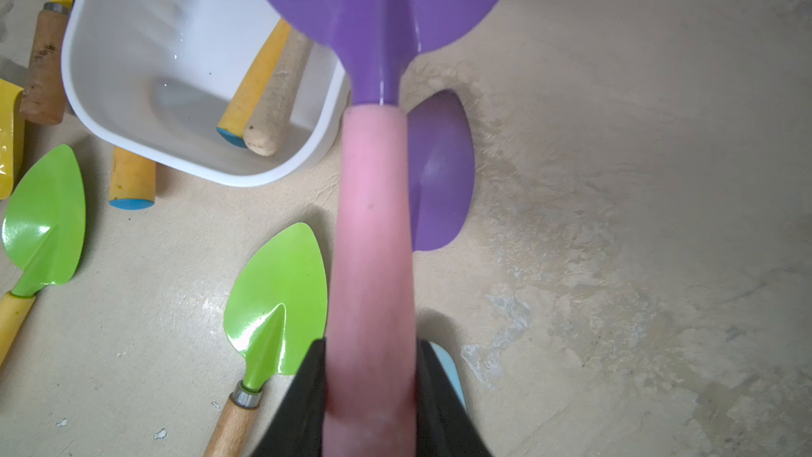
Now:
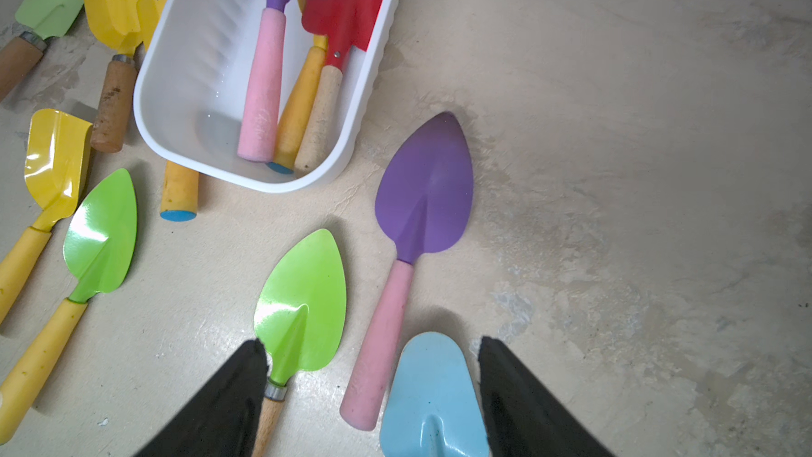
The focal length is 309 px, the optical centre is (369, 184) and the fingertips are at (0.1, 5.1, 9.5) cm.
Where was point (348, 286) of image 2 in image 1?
[329, 285]
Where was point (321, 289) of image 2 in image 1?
[299, 288]
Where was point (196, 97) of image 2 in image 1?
[147, 61]
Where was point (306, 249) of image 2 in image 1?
[283, 243]
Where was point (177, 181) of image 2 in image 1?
[128, 163]
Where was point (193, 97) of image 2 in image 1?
[143, 60]
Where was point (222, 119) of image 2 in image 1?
[184, 89]
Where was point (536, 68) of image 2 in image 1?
[554, 39]
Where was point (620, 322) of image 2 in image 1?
[624, 329]
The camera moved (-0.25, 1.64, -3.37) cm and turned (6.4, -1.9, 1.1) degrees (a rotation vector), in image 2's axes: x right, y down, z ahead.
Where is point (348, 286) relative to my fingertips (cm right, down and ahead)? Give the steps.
Match in image 1: (329, 285)
Lens distortion: small
Without the rotation = (329, 285) rotated by (-6.4, 1.9, -1.1) degrees = (340, 325)
Shift in y = 325 - 286 = 39 px
Pixels from centre = 325 - 184 = 141 px
Depth = (focal length * move down - pixels from centre * move ahead) / shift = (309 * 1.64 - 141 * (-3.37)) / 39 = (506.76 - (-475.17)) / 39 = 981.93 / 39 = 25.2 cm
Right of the camera: about -1.7 cm
Down from the camera: about 7.7 cm
From the fingertips = (right, down, depth) - fingertips = (-1.7, 7.7, 25.2) - (0.1, 5.1, 9.5) = (-1.8, 2.6, 15.7) cm
Between the fingers? no
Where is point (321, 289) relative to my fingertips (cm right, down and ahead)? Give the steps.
Match in image 1: (299, 288)
Lens distortion: small
Without the rotation = (299, 288) rotated by (-6.4, 1.9, -1.1) degrees = (309, 329)
Shift in y = 329 - 289 = 40 px
Pixels from centre = 329 - 184 = 145 px
Depth = (focal length * move down - pixels from centre * move ahead) / shift = (309 * 1.64 - 145 * (-3.37)) / 40 = (506.76 - (-488.65)) / 40 = 995.41 / 40 = 24.9 cm
Right of the camera: about -3.9 cm
Down from the camera: about 7.8 cm
From the fingertips = (right, down, depth) - fingertips = (-3.9, 7.8, 24.9) - (0.1, 5.1, 9.5) = (-4.0, 2.7, 15.4) cm
Between the fingers? no
